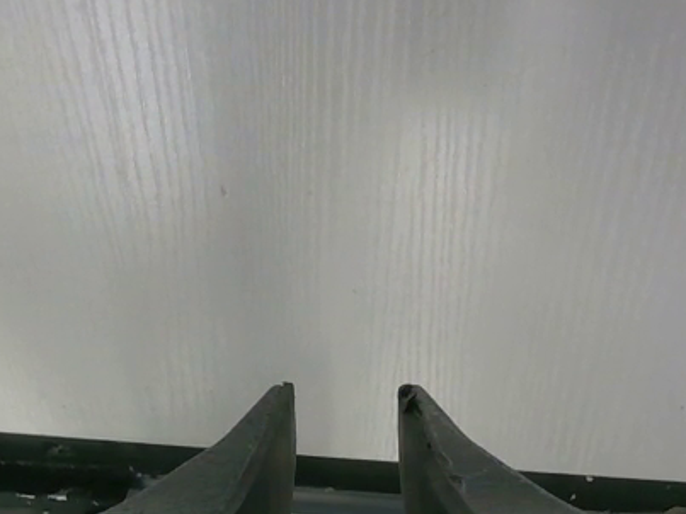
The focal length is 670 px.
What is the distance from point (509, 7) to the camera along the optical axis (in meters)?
0.211

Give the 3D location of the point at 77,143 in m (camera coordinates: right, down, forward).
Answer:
(-0.097, -0.041, 0.249)

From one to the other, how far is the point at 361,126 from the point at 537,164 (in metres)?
0.062

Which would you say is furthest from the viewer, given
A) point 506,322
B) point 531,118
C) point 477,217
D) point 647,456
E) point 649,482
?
point 649,482

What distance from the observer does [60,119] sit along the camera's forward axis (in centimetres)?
24.5

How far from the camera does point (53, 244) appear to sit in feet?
0.894

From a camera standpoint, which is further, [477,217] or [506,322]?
[506,322]

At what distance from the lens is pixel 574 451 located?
299 mm

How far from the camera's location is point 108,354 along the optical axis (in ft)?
0.983

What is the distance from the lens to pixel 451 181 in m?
0.241

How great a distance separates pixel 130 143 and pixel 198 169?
26mm

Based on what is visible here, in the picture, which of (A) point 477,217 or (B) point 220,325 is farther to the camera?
(B) point 220,325

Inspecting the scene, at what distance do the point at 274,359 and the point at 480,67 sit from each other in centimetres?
14.8

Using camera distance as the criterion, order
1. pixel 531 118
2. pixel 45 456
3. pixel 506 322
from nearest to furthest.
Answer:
pixel 531 118
pixel 506 322
pixel 45 456

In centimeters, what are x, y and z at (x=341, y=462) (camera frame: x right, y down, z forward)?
(-0.1, 10.3, 32.6)

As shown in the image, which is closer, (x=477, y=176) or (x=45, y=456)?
(x=477, y=176)

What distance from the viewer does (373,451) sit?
31.3cm

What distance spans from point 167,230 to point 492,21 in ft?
0.463

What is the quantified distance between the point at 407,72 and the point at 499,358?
0.409ft

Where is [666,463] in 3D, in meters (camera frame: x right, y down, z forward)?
(0.151, 0.096, 0.298)

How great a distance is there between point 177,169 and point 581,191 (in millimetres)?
146

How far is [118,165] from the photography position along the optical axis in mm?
252

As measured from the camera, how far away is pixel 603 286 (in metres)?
0.255
